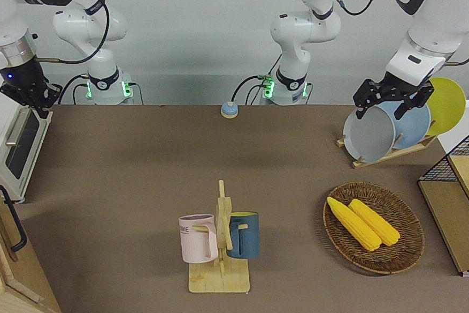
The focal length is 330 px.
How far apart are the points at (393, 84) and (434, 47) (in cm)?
10.4
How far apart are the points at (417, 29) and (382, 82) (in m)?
0.129
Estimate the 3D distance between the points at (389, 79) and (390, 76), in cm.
0.6
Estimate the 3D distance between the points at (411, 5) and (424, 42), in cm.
7.0
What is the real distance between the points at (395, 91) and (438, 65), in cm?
11.4
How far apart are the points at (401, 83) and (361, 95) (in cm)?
7.8
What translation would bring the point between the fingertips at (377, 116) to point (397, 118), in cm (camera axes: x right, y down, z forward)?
4.3, 0.5, -0.7
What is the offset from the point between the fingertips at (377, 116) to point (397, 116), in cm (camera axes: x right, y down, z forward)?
4.4, 0.0, -0.7
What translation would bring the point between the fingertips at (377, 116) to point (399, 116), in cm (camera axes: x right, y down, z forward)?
4.4, 0.1, -1.3
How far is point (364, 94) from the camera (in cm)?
69.9
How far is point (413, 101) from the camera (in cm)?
73.2
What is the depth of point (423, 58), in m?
0.580
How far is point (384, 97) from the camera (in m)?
0.698
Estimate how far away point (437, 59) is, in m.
0.576
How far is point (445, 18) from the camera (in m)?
0.528
